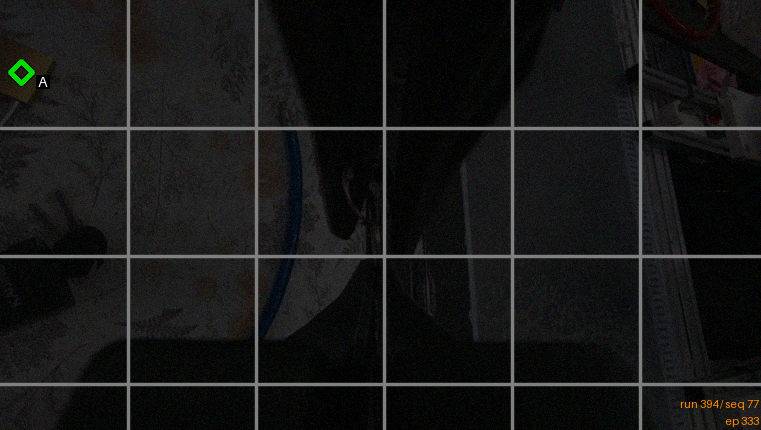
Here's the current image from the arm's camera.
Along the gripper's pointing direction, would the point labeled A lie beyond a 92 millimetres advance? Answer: yes
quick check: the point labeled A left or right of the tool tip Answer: left
